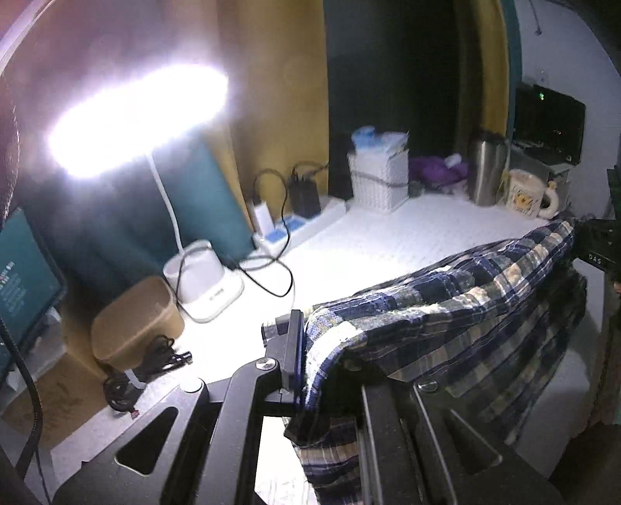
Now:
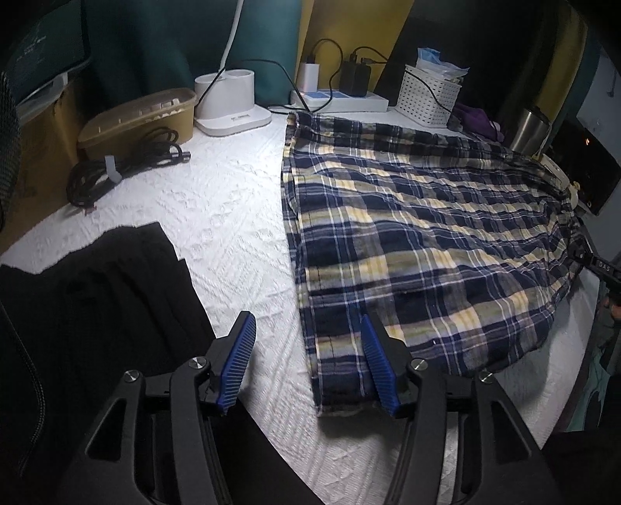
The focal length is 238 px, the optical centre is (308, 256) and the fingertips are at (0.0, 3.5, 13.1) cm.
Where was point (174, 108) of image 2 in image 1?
[162, 317]
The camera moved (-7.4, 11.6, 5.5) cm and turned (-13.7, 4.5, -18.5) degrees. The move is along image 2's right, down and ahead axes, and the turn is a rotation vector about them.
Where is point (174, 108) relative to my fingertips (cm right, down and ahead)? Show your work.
Same point in image 1: (162, 317)
Lens distortion: too large to triangulate
Estimated depth ≈ 19.7 cm
Right of the camera ≈ -15.0 cm
Down from the camera ≈ -16.5 cm
From the fingertips = (right, down, depth) - fingertips = (-15.0, -16.5, 19.7) - (0.0, 3.5, 13.1) = (-15.0, -20.0, 6.6) cm
Between the fingers? no
